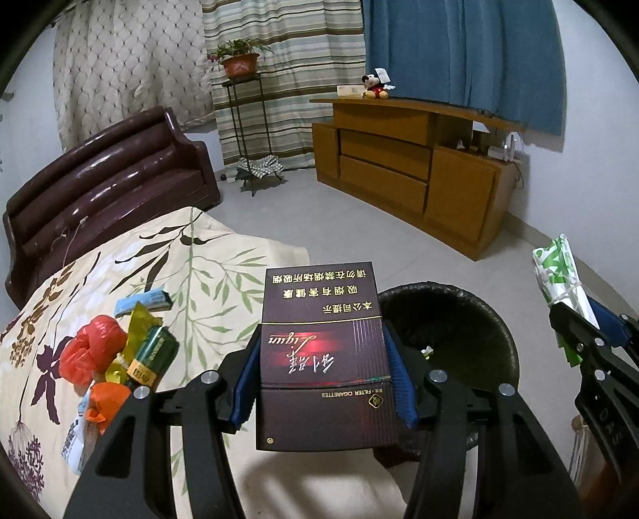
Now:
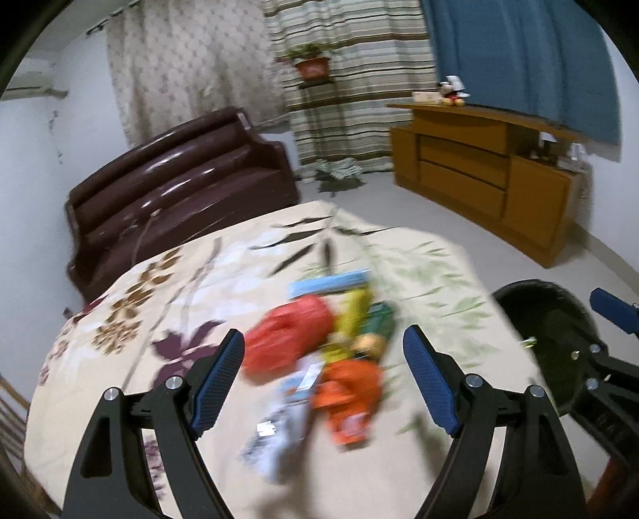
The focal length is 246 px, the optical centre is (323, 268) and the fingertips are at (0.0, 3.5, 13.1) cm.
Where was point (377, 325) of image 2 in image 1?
[149, 349]
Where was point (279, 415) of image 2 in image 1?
[75, 423]
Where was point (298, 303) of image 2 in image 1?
[94, 324]
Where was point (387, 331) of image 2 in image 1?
[162, 356]
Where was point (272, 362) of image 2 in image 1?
[81, 377]
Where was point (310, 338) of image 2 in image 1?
[100, 358]
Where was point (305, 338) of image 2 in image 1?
[96, 358]
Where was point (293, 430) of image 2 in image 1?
[81, 437]
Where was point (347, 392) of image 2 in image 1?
[100, 411]
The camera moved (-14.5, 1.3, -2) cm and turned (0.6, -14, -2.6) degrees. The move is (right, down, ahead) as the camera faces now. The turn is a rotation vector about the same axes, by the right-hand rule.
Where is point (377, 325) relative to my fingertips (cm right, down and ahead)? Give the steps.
Match in image 1: (149, 349)
Lens distortion: too large to triangulate
Depth ~ 19.5 cm
Right of the camera ~ 4.4 cm
Down from the camera ~ 4.7 cm
Offset = (right, down, depth) - fingertips = (4.4, 4.7, 19.5) - (0.0, 3.5, 13.1) = (4.4, 1.2, 6.4) cm
Between the fingers? no
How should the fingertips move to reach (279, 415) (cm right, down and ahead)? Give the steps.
Match in image 1: (75, 423)
Lens distortion: too large to triangulate
Depth ~ 14.6 cm
Right of the camera ~ -3.1 cm
Down from the camera ~ 10.2 cm
Offset = (right, down, depth) - fingertips = (-3.1, 10.2, 14.6) - (0.0, 3.5, 13.1) = (-3.1, 6.7, 1.5) cm
Between the fingers? no
